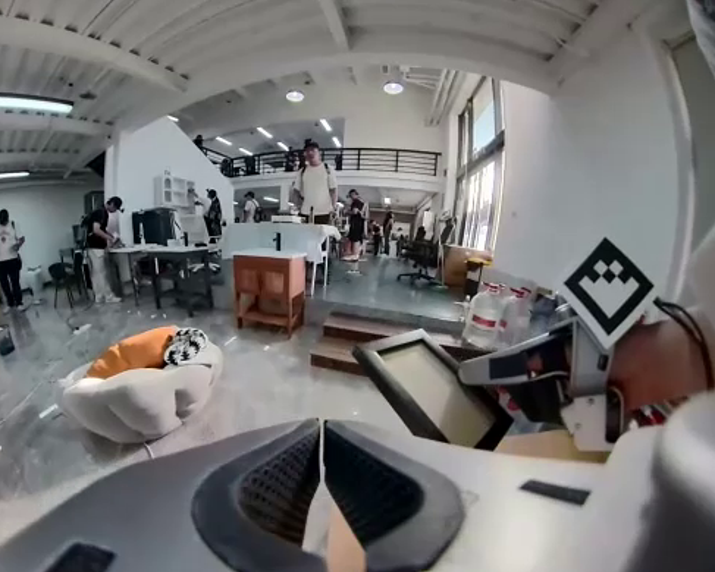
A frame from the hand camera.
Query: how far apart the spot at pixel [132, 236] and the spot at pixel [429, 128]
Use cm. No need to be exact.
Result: ~807 centimeters.
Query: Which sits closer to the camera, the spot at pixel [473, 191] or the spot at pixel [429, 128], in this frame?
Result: The spot at pixel [473, 191].
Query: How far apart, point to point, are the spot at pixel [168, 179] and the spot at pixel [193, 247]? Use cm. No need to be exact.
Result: ~321 centimeters.
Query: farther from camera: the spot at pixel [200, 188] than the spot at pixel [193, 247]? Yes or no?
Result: Yes.
